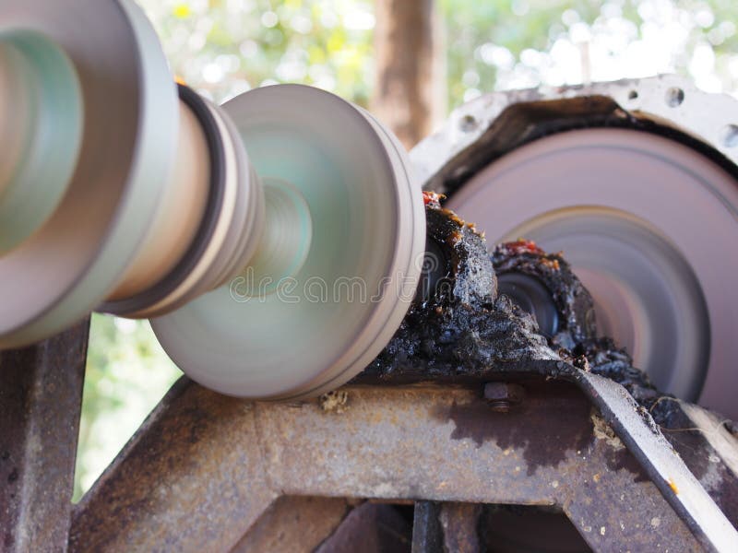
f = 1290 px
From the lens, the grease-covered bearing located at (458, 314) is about 93.3 centimeters away.
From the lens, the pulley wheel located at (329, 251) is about 87.2 centimeters away.
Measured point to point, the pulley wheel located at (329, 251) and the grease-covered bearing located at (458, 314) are 11.9 centimeters apart.
